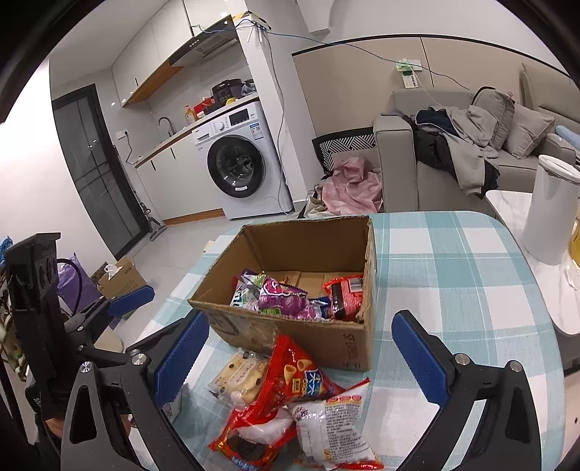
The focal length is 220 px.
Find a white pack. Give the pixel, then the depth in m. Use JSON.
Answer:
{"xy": [334, 431], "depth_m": 0.130}

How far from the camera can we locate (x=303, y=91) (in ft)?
5.04

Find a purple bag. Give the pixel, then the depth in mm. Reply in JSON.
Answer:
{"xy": [279, 297], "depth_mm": 219}

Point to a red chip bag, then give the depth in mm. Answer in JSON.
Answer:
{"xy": [297, 377], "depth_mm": 173}

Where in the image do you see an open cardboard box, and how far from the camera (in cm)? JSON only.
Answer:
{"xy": [348, 348], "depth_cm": 18.0}

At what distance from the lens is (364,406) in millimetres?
181

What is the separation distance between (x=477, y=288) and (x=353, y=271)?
0.20 m

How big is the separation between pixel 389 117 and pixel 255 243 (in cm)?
146.3

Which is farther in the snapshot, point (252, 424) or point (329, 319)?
point (329, 319)

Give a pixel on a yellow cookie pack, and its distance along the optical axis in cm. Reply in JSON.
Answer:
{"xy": [239, 377], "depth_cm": 22.1}

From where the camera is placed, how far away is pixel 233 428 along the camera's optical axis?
0.506ft

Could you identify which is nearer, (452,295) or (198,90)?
(452,295)

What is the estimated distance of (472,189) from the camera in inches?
32.17

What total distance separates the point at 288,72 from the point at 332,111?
20.42 inches

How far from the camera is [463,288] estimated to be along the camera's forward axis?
9.91 inches

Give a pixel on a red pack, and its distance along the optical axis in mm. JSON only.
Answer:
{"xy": [344, 290], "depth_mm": 267}

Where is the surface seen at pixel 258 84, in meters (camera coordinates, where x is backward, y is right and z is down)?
(-1.110, -0.273, -1.065)

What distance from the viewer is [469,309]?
223mm

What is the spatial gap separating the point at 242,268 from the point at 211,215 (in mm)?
2018

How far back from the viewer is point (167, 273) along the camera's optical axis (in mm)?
1534

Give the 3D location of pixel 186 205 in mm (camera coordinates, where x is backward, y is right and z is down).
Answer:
(-2163, -1248, -488)

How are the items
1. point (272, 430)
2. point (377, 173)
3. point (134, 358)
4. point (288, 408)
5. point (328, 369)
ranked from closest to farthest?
point (134, 358) → point (272, 430) → point (288, 408) → point (328, 369) → point (377, 173)

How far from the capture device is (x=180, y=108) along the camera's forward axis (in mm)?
1936
